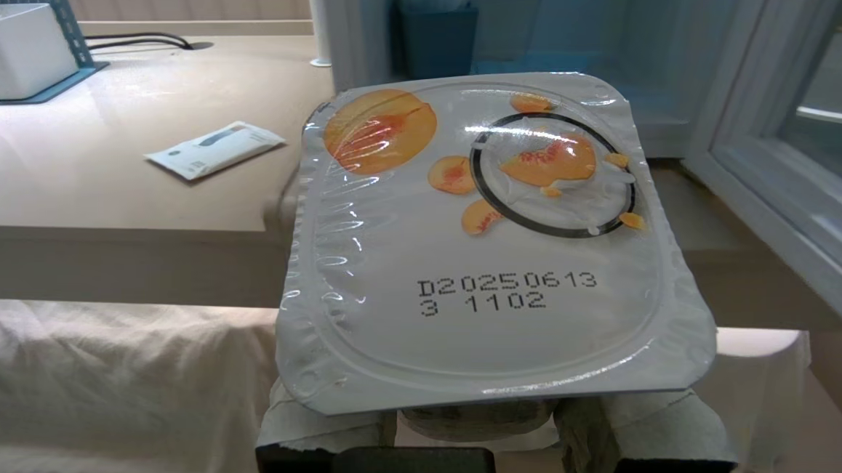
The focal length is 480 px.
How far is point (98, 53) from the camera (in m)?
0.849
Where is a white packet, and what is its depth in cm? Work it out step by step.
Position in the image: (211, 152)
Edges: (166, 168), (269, 131)
Apparent size = √((269 − 166)² + (168 − 131)²) = 109 px
True size ≈ 12.0 cm
Depth = focal length × true size ÷ apparent size = 480 × 12.0 ÷ 109 = 52.8 cm
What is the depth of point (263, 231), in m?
0.403
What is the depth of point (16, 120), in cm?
60.8
